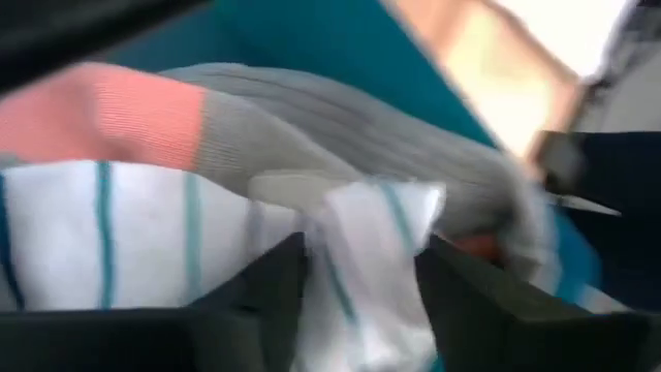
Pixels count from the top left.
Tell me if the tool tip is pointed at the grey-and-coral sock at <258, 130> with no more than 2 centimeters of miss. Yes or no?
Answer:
no
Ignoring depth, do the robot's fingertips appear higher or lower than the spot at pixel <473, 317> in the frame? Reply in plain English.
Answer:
In the frame, the robot's fingertips appear higher than the spot at pixel <473, 317>.
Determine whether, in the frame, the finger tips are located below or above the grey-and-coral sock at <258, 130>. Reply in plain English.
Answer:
The finger tips appear below the grey-and-coral sock at <258, 130> in the frame.
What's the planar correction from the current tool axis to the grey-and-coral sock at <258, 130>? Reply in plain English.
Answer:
Aligning the claw with the grey-and-coral sock at <258, 130> in the gripper's own frame takes 35 millimeters to the left and 36 millimeters up.
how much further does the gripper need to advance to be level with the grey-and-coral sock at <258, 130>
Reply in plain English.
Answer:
Measured along the approach axis, the fingertips are short of the grey-and-coral sock at <258, 130> by 14 millimeters.
